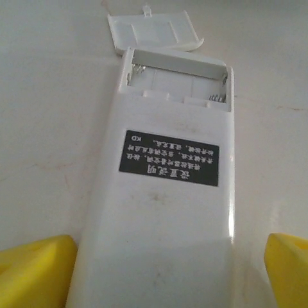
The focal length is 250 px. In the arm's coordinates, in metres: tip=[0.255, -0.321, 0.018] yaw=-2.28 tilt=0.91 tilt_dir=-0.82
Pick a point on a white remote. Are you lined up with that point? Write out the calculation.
White remote: at (168, 193)
Going straight down, the gripper lands at: (166, 247)
Error right in the image ≈ 0.000 m
Error up in the image ≈ 0.017 m
Image right, in the arm's axes = (cos(yaw), sin(yaw)) = (cos(-2.28), sin(-2.28)) = (-0.651, -0.759)
Image up, in the arm's axes = (-sin(yaw), cos(yaw)) = (0.759, -0.651)
Move = error right × image right + error up × image up = 0.000 × (-0.651, -0.759) + 0.017 × (0.759, -0.651) = (0.013, -0.011) m
Target = tip + move = (0.255, -0.321) + (0.013, -0.011) = (0.268, -0.332) m
Length of the move = √(0.013² + (-0.011)²) = 0.017 m
Lined up (within 0.02 m)? 0.017 < 0.02, so yes
